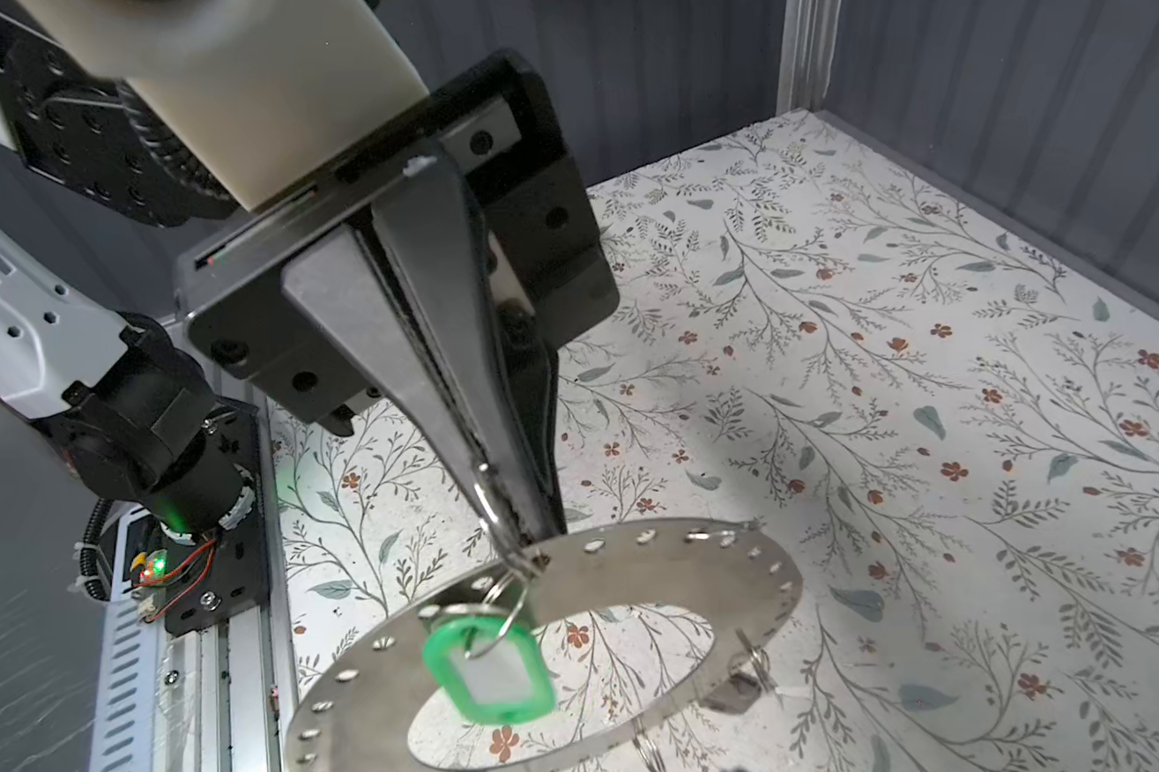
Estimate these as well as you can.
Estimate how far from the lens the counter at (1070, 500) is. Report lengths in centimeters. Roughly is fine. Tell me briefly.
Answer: The counter at (1070, 500) sits 40 cm from the camera.
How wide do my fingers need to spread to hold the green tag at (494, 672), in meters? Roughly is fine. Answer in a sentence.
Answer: From the image, the width of the green tag at (494, 672) is estimated at 0.02 m.
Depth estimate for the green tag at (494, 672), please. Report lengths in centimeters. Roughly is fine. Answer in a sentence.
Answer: From where the picture was taken, the green tag at (494, 672) is about 12 cm away.
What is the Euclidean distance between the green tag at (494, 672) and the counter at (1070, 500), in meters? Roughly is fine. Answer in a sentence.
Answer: Measured in 3D, the distance from the green tag at (494, 672) to the counter at (1070, 500) is 0.44 m.
